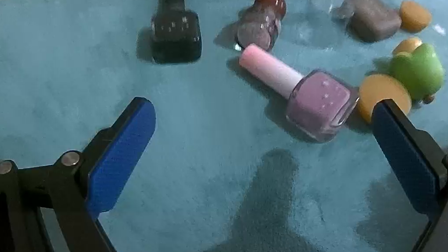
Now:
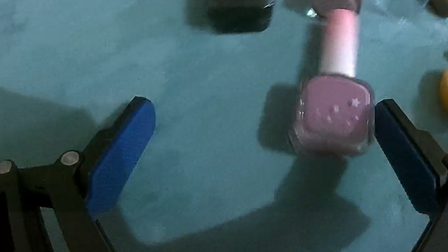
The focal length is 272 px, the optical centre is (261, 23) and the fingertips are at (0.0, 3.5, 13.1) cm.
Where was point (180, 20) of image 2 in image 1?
[132, 55]
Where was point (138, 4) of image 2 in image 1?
[101, 42]
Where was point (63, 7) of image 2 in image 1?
[43, 44]
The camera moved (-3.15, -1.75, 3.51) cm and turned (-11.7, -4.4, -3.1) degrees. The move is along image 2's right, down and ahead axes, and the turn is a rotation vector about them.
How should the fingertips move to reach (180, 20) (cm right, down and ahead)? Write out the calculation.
Match in image 1: (132, 55)
Lens distortion: noticeable, but triangulation still works here
Without the rotation = (132, 55) rotated by (11.7, 4.4, 3.1) degrees = (157, -7)
Disparity in y = -7 - 20 = -27 px
Pixels from centre = -7 - 23 = -30 px
Depth = (focal length * move down - pixels from centre * move ahead) / disparity = (272 * (-1.75) - (-30) * 3.51) / (-27) = (-476 - (-105.3)) / (-27) = -370.7 / (-27) = 13.7 cm
Right of the camera = (x - centre x) * depth / focal length = (180 - 261) * 13.7 / 272 = -4.1 cm
Down from the camera = (y - centre y) * depth / focal length = (20 - 23) * 13.7 / 272 = -0.2 cm
Offset = (right, down, depth) - fingertips = (-4.1, -0.2, 13.7) - (0.0, 3.5, 13.1) = (-4.1, -3.7, 0.6) cm
Between the fingers? no
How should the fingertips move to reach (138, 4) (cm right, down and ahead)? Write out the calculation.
Match in image 1: (101, 42)
Lens distortion: too large to triangulate
Depth ~ 14.8 cm
Right of the camera ~ -7.2 cm
Down from the camera ~ -1.1 cm
Offset = (right, down, depth) - fingertips = (-7.2, -1.1, 14.8) - (0.0, 3.5, 13.1) = (-7.2, -4.6, 1.7) cm
Between the fingers? no
